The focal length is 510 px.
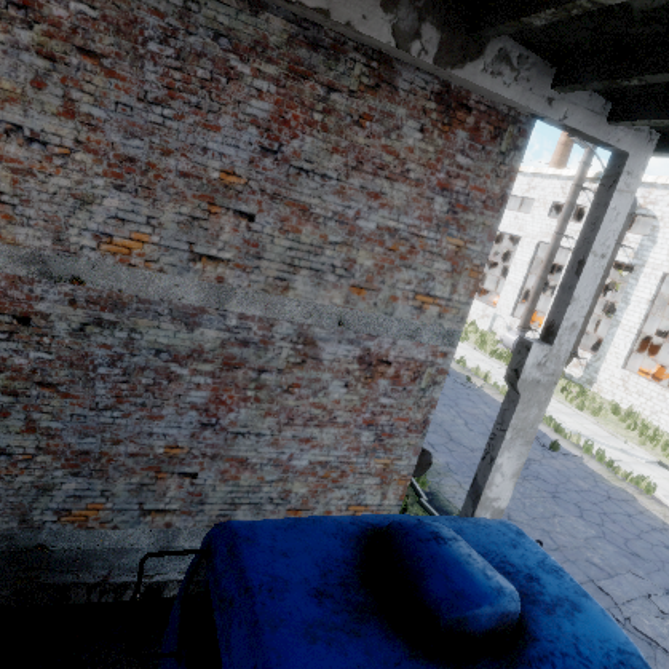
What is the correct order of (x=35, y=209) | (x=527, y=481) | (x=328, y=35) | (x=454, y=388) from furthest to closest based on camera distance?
(x=454, y=388), (x=527, y=481), (x=328, y=35), (x=35, y=209)

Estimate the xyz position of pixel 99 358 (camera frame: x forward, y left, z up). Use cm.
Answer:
(597, 271, -28)

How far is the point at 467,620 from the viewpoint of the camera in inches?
118

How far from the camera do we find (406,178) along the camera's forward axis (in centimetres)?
650

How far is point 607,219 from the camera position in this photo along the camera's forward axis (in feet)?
22.5

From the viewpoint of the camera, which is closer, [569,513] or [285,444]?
[285,444]

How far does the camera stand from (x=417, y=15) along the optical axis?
5.16m

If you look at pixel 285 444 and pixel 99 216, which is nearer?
pixel 99 216

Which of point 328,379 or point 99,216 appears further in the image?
point 328,379

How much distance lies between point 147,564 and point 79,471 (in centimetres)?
178

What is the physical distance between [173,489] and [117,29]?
5334mm

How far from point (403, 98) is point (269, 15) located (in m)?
1.75

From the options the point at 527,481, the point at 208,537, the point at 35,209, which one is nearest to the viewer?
the point at 208,537

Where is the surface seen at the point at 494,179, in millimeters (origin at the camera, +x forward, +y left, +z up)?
(6937, -2180, 2100)

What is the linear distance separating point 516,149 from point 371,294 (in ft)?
9.13

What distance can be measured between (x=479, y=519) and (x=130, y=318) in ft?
14.2

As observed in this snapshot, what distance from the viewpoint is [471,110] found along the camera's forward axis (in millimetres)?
6503

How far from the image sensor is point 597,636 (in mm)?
3431

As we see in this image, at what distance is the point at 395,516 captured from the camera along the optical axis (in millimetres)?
4262

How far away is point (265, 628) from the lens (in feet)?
9.14

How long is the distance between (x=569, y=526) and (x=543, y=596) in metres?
10.2

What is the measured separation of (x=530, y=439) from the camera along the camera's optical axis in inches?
307

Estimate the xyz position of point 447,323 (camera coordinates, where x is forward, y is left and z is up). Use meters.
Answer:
(7.47, -1.68, 0.16)
